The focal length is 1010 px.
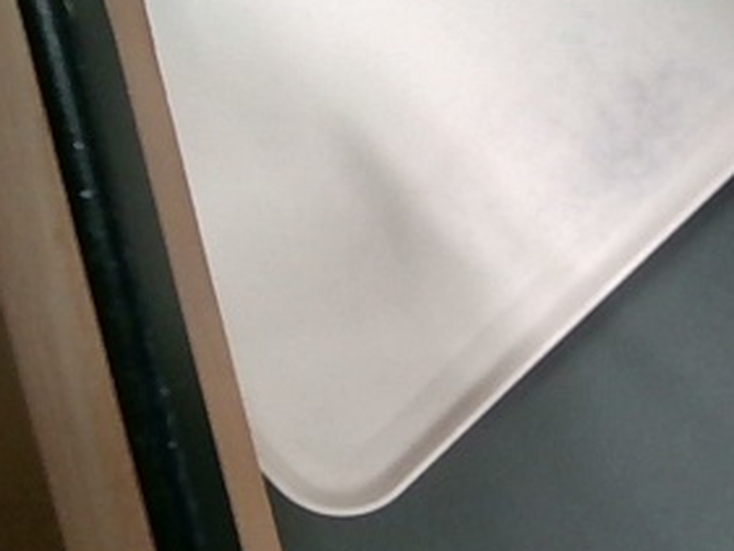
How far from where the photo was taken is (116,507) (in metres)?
0.196

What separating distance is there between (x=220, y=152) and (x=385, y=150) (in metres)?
0.067

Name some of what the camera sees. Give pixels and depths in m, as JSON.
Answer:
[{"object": "handle", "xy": [137, 322], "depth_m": 0.139}]

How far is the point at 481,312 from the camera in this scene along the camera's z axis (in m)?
0.396

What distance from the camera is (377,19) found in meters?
0.400

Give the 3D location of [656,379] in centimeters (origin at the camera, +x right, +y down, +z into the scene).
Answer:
(11.2, 4.1, 37.9)

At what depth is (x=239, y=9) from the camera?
41.4cm

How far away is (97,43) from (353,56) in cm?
26.5

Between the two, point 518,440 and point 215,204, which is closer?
point 518,440

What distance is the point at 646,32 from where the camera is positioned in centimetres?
37.3

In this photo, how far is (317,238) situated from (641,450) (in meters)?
0.153

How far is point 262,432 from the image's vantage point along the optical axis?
0.422 m

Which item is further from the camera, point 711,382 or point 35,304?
point 711,382

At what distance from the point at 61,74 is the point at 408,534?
0.304 m

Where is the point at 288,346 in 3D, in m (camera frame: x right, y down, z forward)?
(-0.030, 0.028, 0.417)

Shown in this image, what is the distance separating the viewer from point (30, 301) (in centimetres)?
18.5

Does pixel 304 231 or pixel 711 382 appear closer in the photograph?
pixel 711 382

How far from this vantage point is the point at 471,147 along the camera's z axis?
393mm
